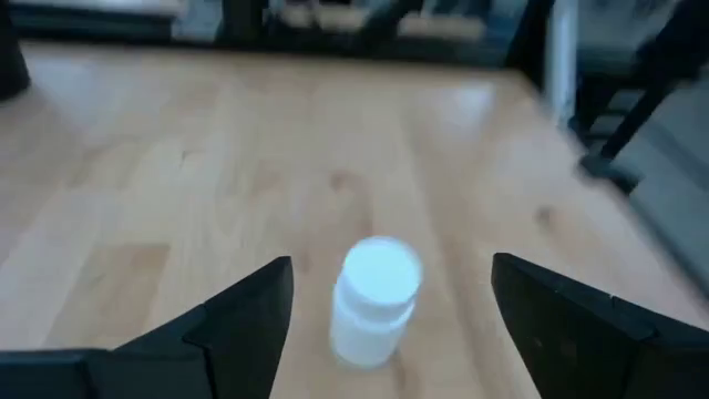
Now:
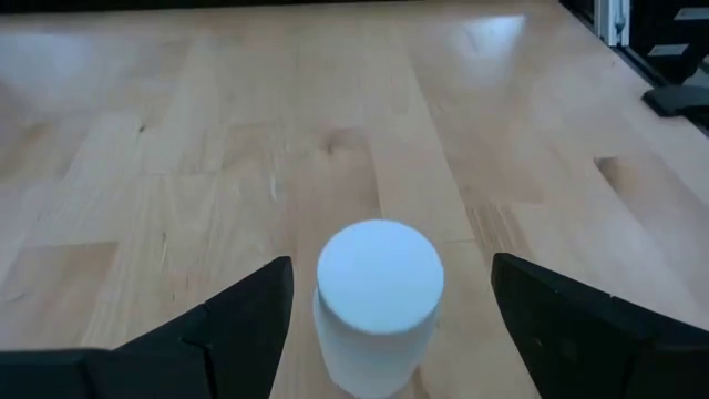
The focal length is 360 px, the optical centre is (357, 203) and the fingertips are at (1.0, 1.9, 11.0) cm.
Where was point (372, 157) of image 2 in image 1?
[369, 196]
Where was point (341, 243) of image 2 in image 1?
[358, 256]
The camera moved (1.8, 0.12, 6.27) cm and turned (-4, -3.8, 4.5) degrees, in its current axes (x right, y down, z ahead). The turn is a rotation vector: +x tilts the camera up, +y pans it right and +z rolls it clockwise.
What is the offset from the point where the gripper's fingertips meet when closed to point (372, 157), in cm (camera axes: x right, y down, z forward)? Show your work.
Same point in image 1: (369, 196)
Lens distortion: small
Corrected for the turn = (369, 196) rotated by (4, 3.8, -4.5) degrees = (391, 169)
Disparity in x = 391 − 372 = 19 px
Pixels from centre = 391 − 357 = 34 px
Depth = (focal length × move right − pixels from centre × move ahead) / disparity = (360 × 1.8 − 34 × 6.27) / 19 = (648 − 213.18) / 19 = 434.82 / 19 = 22.9 cm
Right of the camera = (x − centre x) × depth / focal length = (372 − 357) × 22.9 / 360 = 1.0 cm
Down from the camera = (y − centre y) × depth / focal length = (157 − 203) × 22.9 / 360 = -2.9 cm
Offset = (right, down, depth) − fingertips = (1.0, -2.9, 22.9) − (1.0, 1.9, 11.0) = (0.0, -4.8, 11.9) cm
If I closed now, would that point be between the fingertips? no
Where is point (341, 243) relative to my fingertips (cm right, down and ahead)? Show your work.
Same point in image 1: (358, 256)
Lens distortion: small
Corrected for the turn = (358, 256) rotated by (4, 3.8, -4.5) degrees = (385, 229)
Disparity in x = 385 − 341 = 44 px
Pixels from centre = 385 − 357 = 28 px
Depth = (focal length × move right − pixels from centre × move ahead) / disparity = (360 × 1.8 − 28 × 6.27) / 44 = (648 − 175.56) / 44 = 472.44 / 44 = 10.7 cm
Right of the camera = (x − centre x) × depth / focal length = (341 − 357) × 10.7 / 360 = -0.5 cm
Down from the camera = (y − centre y) × depth / focal length = (243 − 203) × 10.7 / 360 = 1.2 cm
Offset = (right, down, depth) − fingertips = (-0.5, 1.2, 10.7) − (1.0, 1.9, 11.0) = (-1.5, -0.7, -0.3) cm
If I closed now, would that point be between the fingertips? yes
